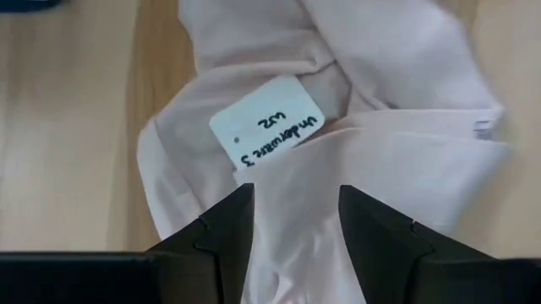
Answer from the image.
Which way must the camera pan, right or left, for the light pink cloth @ x=376, y=55 to arrive at the middle of the frame? Return JSON.
Answer:
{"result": "right"}
To find the light pink cloth @ x=376, y=55 in a copy of this photo flipped top-to-bottom, should you look on the left or right? Return JSON.
Answer:
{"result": "right"}
